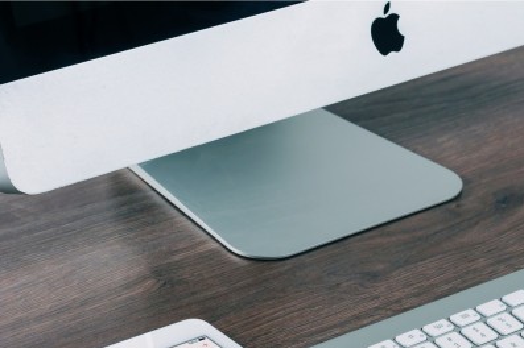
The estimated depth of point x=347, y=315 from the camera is 1.25 metres.
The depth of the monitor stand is 1.38 metres.
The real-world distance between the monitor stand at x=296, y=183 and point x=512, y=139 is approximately 0.19 metres.
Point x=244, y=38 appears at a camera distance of 1.27 metres.
